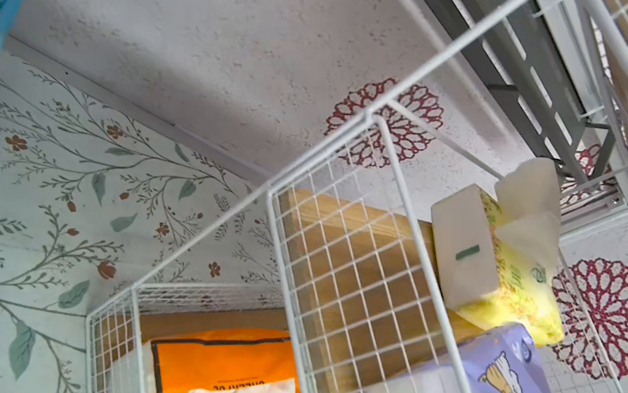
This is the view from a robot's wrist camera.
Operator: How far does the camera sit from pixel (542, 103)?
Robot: approximately 15.5 inches
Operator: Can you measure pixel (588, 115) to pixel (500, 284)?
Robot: approximately 13.9 inches
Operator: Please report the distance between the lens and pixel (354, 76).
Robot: approximately 19.9 inches
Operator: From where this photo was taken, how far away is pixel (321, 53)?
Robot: approximately 18.8 inches
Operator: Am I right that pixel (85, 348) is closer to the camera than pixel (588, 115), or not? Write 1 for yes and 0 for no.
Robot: 1
